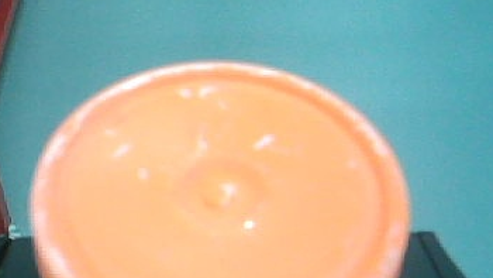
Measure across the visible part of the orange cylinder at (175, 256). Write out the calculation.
Real size ≈ 4.6 cm
Endpoints: (35, 256), (403, 256)
Size in the image = 403 − 35 = 368 px
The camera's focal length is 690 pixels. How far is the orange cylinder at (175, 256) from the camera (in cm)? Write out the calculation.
Depth = focal length × real size ÷ size in the image = 690 × 4.6 ÷ 368 = 8.6 cm
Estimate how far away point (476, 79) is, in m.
1.813
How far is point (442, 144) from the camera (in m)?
1.637
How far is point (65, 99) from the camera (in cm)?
171.7
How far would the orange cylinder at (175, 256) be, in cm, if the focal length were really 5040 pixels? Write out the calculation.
Depth = focal length × real size ÷ size in the image = 5040 × 4.6 ÷ 368 = 63.0 cm
